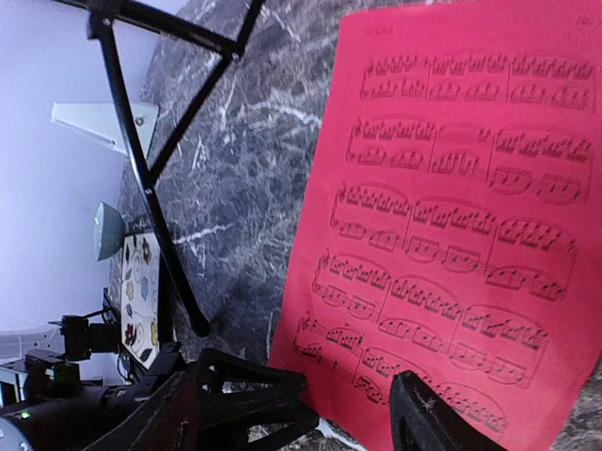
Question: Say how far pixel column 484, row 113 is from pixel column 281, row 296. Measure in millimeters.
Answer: 191 mm

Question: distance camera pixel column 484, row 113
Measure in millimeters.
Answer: 147 mm

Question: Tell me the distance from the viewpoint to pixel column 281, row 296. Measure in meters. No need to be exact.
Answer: 0.25 m

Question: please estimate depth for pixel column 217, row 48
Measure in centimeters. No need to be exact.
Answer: 27 cm

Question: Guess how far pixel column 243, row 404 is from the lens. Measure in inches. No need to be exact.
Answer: 7 in

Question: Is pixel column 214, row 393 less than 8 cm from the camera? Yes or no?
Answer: no

